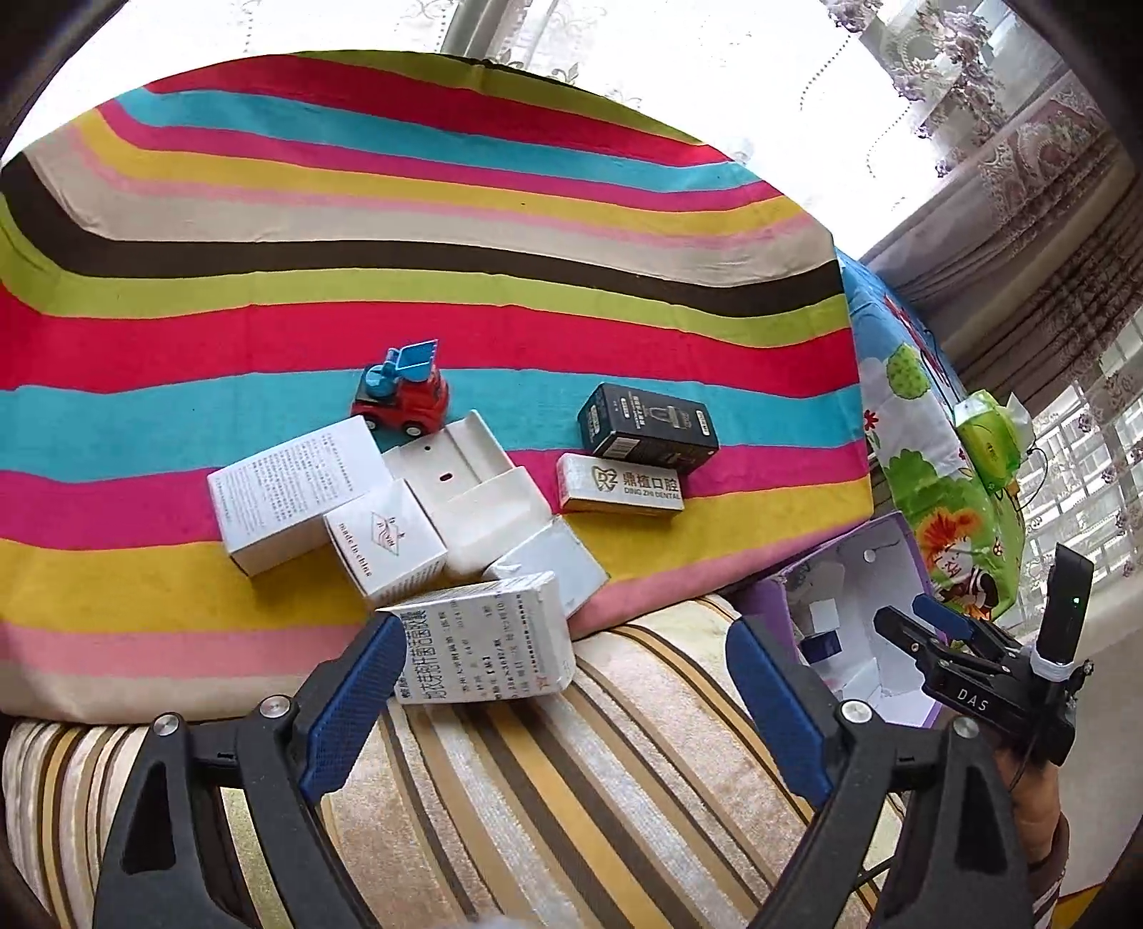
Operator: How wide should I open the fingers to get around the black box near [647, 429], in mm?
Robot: Approximately 48 mm.
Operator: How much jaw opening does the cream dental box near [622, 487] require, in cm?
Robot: Just about 3.1 cm.
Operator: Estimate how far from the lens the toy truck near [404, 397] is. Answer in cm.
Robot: About 22.0 cm from the camera.
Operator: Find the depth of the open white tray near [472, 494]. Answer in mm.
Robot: 214 mm from the camera.
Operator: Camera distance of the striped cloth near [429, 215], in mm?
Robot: Roughly 348 mm from the viewpoint.
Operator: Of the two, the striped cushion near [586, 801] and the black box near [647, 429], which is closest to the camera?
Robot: The closer one is the striped cushion.
